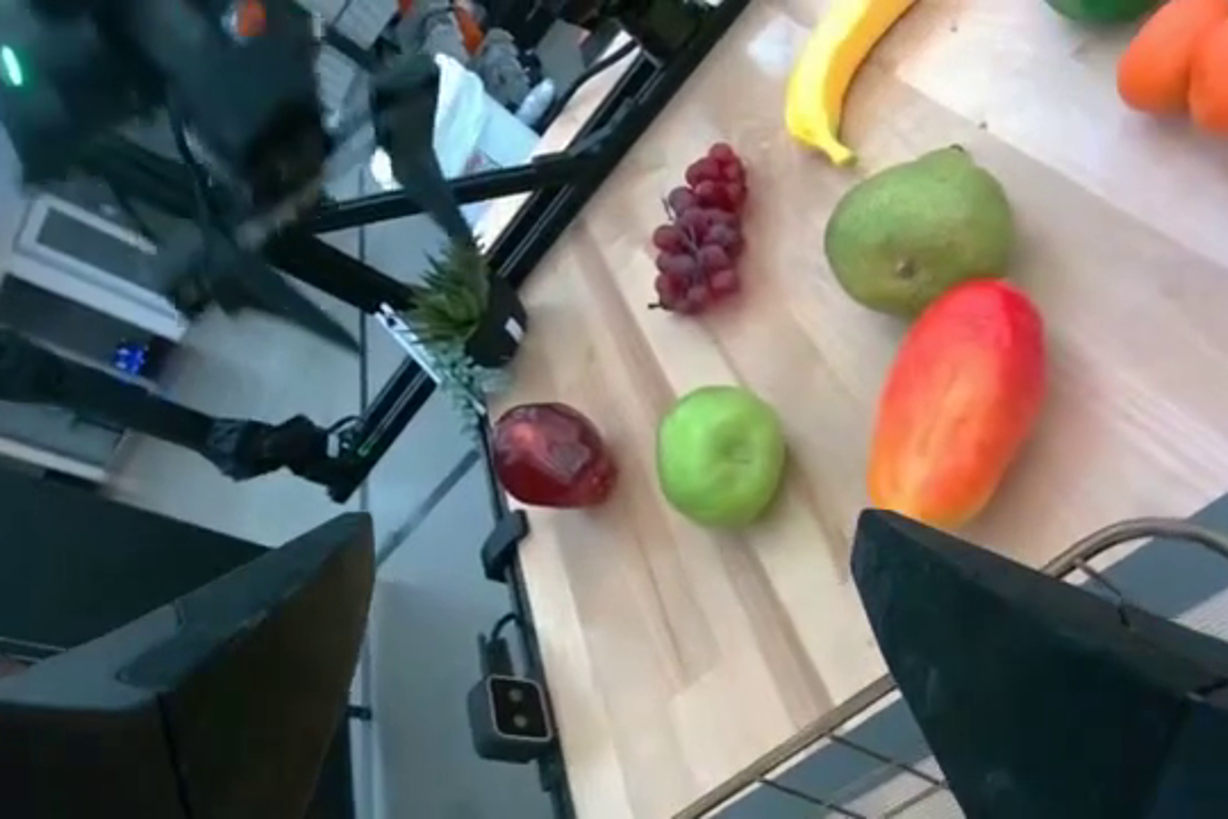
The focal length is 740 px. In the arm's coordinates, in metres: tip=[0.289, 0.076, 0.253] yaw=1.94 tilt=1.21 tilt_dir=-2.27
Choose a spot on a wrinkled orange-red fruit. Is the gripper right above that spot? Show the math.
Wrinkled orange-red fruit: at (965, 378)
Going straight down, the gripper lands at: (1203, 749)
Gap right in the picture ≈ -0.009 m
Gap up in the picture ≈ 0.133 m
Picture right, in the arm's axes = (cos(yaw), sin(yaw)) = (cos(1.94), sin(1.94)) = (-0.361, 0.933)
Picture up, in the arm's axes = (-sin(yaw), cos(yaw)) = (-0.933, -0.361)
Move = gap right × picture right + gap up × picture up = -0.009 × (-0.361, 0.933) + 0.133 × (-0.933, -0.361) = (-0.121, -0.056) m
Target = tip + move = (0.289, 0.076) + (-0.121, -0.056) = (0.168, 0.020) m
Length of the move = √((-0.121)² + (-0.056)²) = 0.133 m
Lined up (within 0.02 m)? 0.133 ≥ 0.02, so no
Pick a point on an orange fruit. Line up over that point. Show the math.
Orange fruit: at (1154, 69)
Going straight down, the gripper lands at: (1203, 749)
Gap right in the picture ≈ 0.095 m (measured in the arm's xy plane; from this camera angle, the point appears left of the landing spot)
Gap up in the picture ≈ 0.242 m
Picture right, in the arm's axes = (cos(yaw), sin(yaw)) = (cos(1.94), sin(1.94)) = (-0.361, 0.933)
Picture up, in the arm's axes = (-sin(yaw), cos(yaw)) = (-0.933, -0.361)
Move = gap right × picture right + gap up × picture up = 0.095 × (-0.361, 0.933) + 0.242 × (-0.933, -0.361) = (-0.260, 0.001) m
Target = tip + move = (0.289, 0.076) + (-0.260, 0.001) = (0.029, 0.077) m
Length of the move = √((-0.260)² + 0.001²) = 0.260 m
Lined up to begin with (within 0.02 m)? 0.260 ≥ 0.02, so no
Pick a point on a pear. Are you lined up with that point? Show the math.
Pear: at (919, 226)
Going straight down, the gripper lands at: (1203, 749)
Gap right in the picture ≈ -0.001 m
Gap up in the picture ≈ 0.212 m
Picture right, in the arm's axes = (cos(yaw), sin(yaw)) = (cos(1.94), sin(1.94)) = (-0.361, 0.933)
Picture up, in the arm's axes = (-sin(yaw), cos(yaw)) = (-0.933, -0.361)
Move = gap right × picture right + gap up × picture up = -0.001 × (-0.361, 0.933) + 0.212 × (-0.933, -0.361) = (-0.197, -0.077) m
Target = tip + move = (0.289, 0.076) + (-0.197, -0.077) = (0.092, -0.001) m
Length of the move = √((-0.197)² + (-0.077)²) = 0.212 m
Lined up (within 0.02 m)? 0.212 ≥ 0.02, so no
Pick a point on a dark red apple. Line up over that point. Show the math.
Dark red apple: at (551, 453)
Going straight down, the gripper lands at: (1203, 749)
Gap right in the picture ≈ -0.261 m
Gap up in the picture ≈ 0.214 m
Picture right, in the arm's axes = (cos(yaw), sin(yaw)) = (cos(1.94), sin(1.94)) = (-0.361, 0.933)
Picture up, in the arm's axes = (-sin(yaw), cos(yaw)) = (-0.933, -0.361)
Move = gap right × picture right + gap up × picture up = -0.261 × (-0.361, 0.933) + 0.214 × (-0.933, -0.361) = (-0.105, -0.321) m
Target = tip + move = (0.289, 0.076) + (-0.105, -0.321) = (0.184, -0.245) m
Length of the move = √((-0.105)² + (-0.321)²) = 0.338 m
Lined up to begin with (within 0.02 m)? 0.338 ≥ 0.02, so no
